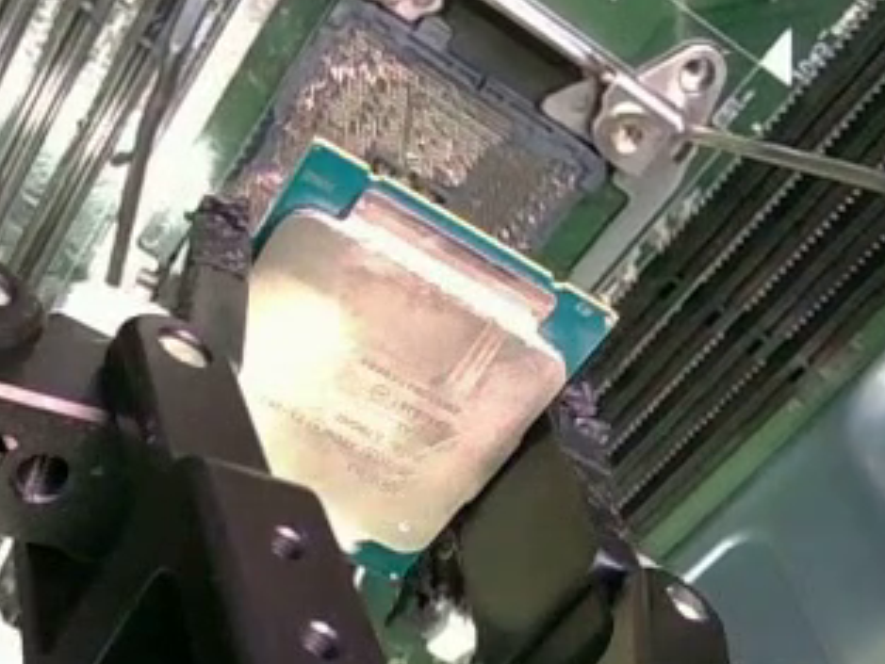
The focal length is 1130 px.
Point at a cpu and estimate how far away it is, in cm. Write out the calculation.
Location: (411, 326)
Edge pixels: (249, 288), (511, 450)
Size in pixels = sqrt((511 - 249)^2 + (450 - 288)^2) = 308 px
True size: about 4.1 cm
Depth = focal length * true size / size in pixels = 1130 * 4.1 / 308 = 15.0 cm
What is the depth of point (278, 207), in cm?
13.5
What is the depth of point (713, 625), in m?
0.120
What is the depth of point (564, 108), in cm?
17.5
